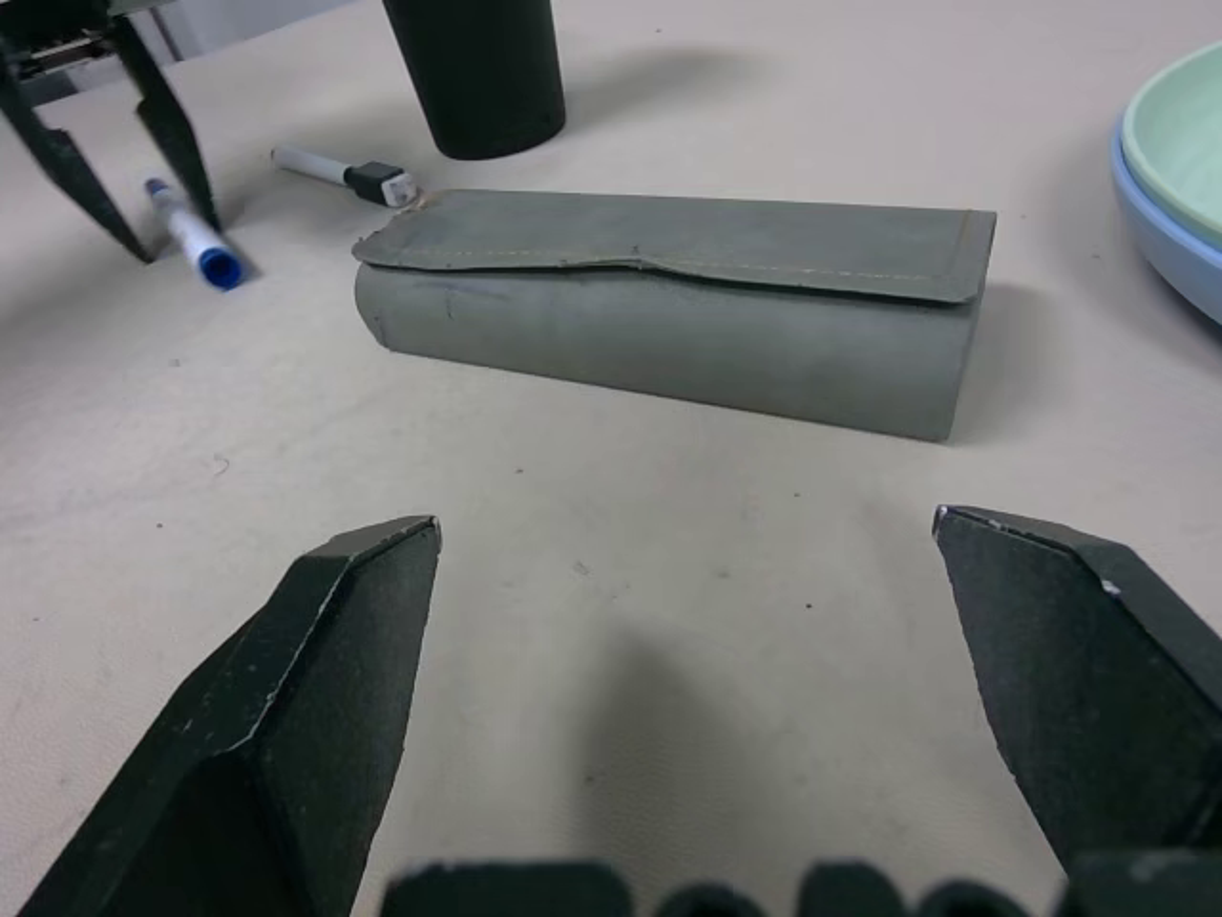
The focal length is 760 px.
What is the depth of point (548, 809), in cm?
11.3
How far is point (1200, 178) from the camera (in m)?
0.187
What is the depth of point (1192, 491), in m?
0.135
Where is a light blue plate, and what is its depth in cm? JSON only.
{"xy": [1154, 220], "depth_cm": 14.6}
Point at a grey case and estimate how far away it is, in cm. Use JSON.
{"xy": [669, 287], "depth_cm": 16.0}
